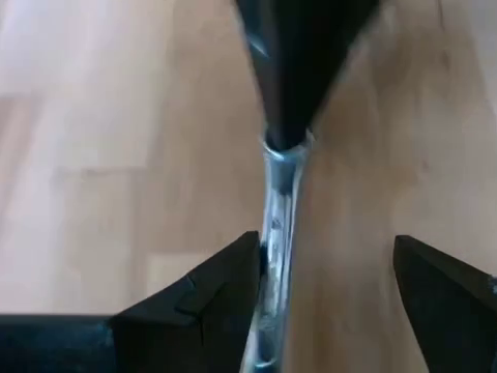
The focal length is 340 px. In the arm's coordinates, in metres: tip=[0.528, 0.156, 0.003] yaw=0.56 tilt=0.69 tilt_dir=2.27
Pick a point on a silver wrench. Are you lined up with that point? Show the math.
Silver wrench: at (273, 244)
Going straight down, the gripper lands at: (330, 244)
Error right in the image: about -0.017 m
Error up in the image: about 0.000 m
Image right, in the arm's axes = (cos(yaw), sin(yaw)) = (cos(0.56), sin(0.56)) = (0.847, 0.531)
Image up, in the arm's axes = (-sin(yaw), cos(yaw)) = (-0.531, 0.847)
Move = error right * image right + error up * image up = -0.017 * (0.847, 0.531) + 0.000 * (-0.531, 0.847) = (-0.014, -0.009) m
New position = tip + move = (0.528, 0.156) + (-0.014, -0.009) = (0.514, 0.147) m
Length of the move = sqrt((-0.014)^2 + (-0.009)^2) = 0.017 m
Lined up (within 0.02 m)? 0.017 < 0.02, so yes
